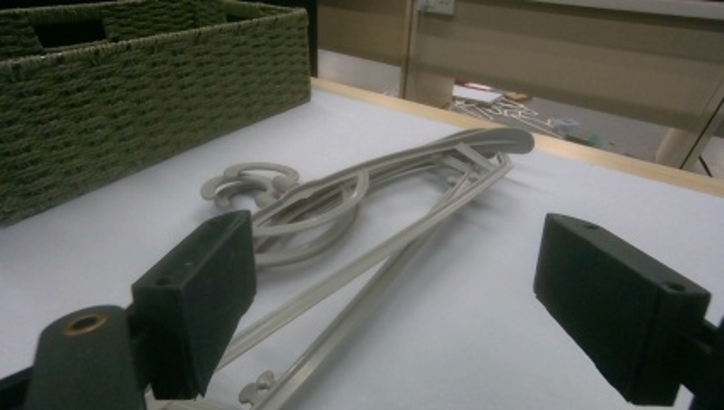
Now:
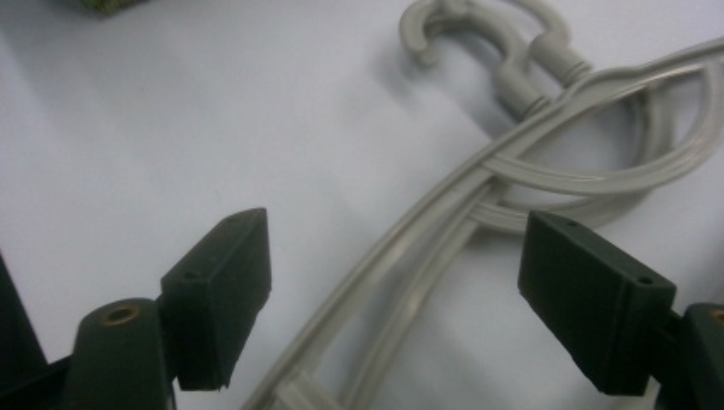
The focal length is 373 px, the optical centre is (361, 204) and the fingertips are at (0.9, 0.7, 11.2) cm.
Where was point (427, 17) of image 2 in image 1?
[219, 184]
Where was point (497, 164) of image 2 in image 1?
[257, 229]
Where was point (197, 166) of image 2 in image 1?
[65, 288]
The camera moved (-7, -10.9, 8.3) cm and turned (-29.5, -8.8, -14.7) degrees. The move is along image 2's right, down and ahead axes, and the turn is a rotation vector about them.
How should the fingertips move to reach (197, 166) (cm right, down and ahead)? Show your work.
In image 1: (65, 288)
Lens distortion: small
With the camera's turn undone = (65, 288) rotated by (29.5, 8.8, 14.7) degrees = (147, 25)
Disparity in y = 25 - 166 = -141 px
Pixels from centre = 25 - 204 = -179 px
Depth = (focal length · move down - pixels from centre · move ahead) / disparity = (373 · (-10.9) - (-179) · 8.3) / (-141) = (-4065.7 - (-1485.7)) / (-141) = -2580 / (-141) = 18.3 cm
Right of the camera = (x - centre x) · depth / focal length = (197 - 361) · 18.3 / 373 = -8.0 cm
Down from the camera = (y - centre y) · depth / focal length = (166 - 204) · 18.3 / 373 = -1.9 cm
From the fingertips = (right, down, depth) - fingertips = (-8.0, -1.9, 18.3) - (0.9, 0.7, 11.2) = (-8.9, -2.6, 7.1) cm
Between the fingers? no
